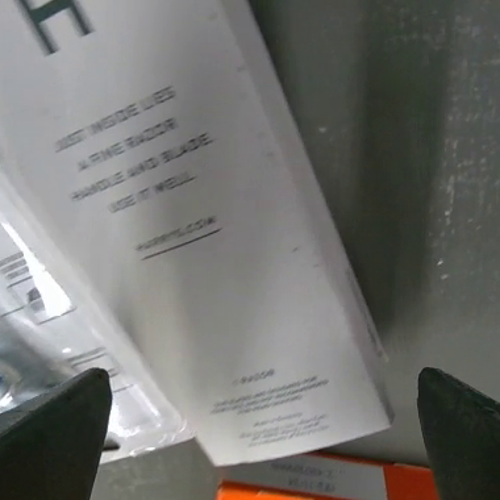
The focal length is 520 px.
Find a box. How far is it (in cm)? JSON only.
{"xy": [134, 108], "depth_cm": 10.0}
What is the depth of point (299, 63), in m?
0.128
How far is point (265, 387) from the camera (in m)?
0.136
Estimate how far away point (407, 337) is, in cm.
17.1
